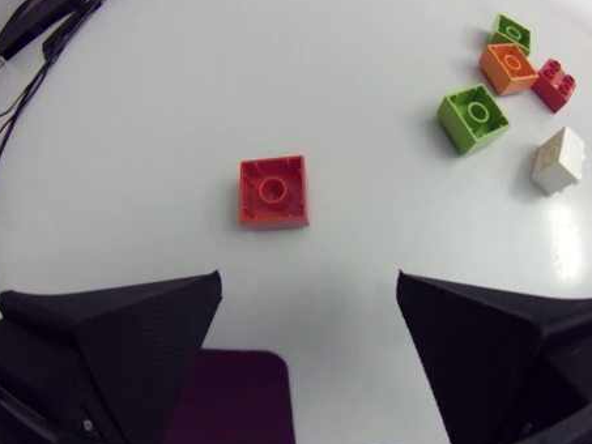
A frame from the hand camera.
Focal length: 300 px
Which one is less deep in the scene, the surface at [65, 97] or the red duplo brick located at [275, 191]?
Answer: The red duplo brick located at [275, 191] is closest.
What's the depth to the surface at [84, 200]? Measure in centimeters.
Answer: Approximately 18.0 cm.
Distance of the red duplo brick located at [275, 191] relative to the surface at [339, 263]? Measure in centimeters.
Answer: Roughly 5.0 cm in a straight line.
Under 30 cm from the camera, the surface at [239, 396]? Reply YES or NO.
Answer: YES
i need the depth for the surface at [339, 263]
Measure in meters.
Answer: Approximately 0.150 m.
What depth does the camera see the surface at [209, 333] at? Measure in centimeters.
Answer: About 15.0 cm from the camera.
